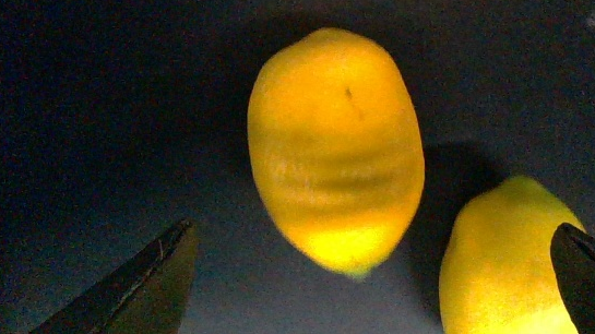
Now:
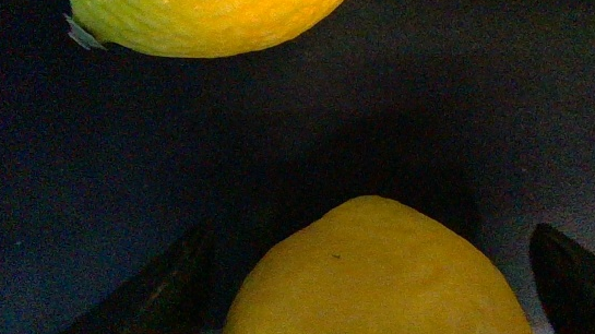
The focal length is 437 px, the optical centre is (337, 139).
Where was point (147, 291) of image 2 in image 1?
on the gripper
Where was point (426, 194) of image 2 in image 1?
hidden
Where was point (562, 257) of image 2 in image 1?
on the gripper
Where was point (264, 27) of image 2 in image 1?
out of view
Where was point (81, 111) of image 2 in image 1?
[165, 24]
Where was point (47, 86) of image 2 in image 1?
[145, 11]
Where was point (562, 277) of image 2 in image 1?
on the gripper
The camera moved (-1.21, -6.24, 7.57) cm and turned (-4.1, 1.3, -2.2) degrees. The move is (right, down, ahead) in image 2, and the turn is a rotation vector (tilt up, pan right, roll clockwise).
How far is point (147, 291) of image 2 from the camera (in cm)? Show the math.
Match in image 1: it moves with the camera, so can't triangulate
Depth by eye ≈ 7.3 cm
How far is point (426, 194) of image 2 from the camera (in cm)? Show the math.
Match in image 1: hidden, so can't triangulate
Depth by eye ≈ 11.2 cm
